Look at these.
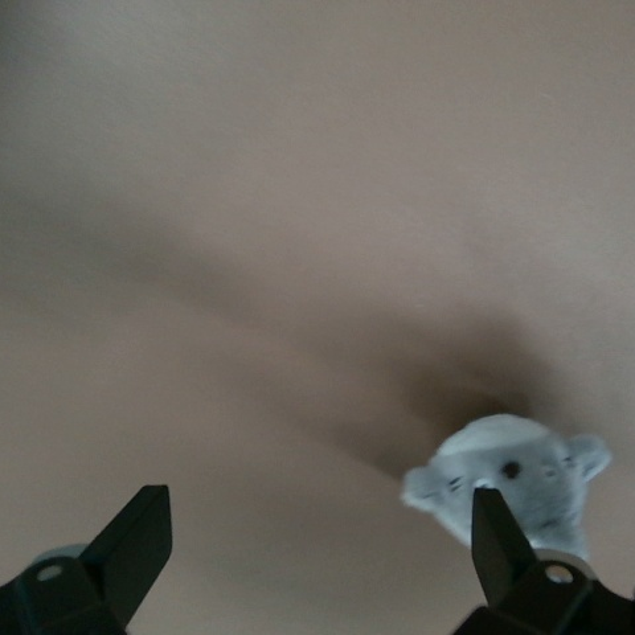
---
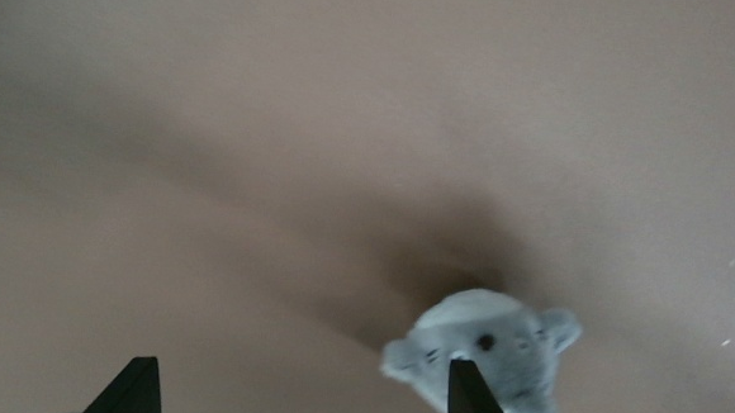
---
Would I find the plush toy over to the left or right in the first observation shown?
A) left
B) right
B) right

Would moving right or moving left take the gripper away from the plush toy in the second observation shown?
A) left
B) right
A) left

